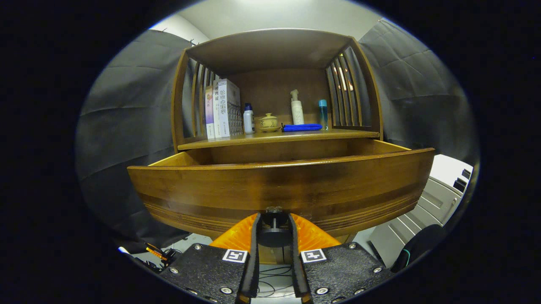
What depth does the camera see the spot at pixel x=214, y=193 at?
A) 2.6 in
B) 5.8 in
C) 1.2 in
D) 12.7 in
B
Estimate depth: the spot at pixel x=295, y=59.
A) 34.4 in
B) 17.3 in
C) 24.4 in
B
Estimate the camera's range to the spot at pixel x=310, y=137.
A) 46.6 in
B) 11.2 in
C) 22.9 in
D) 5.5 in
B
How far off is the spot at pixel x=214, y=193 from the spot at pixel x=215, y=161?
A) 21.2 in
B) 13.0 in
B
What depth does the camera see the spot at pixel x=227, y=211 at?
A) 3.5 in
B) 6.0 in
B
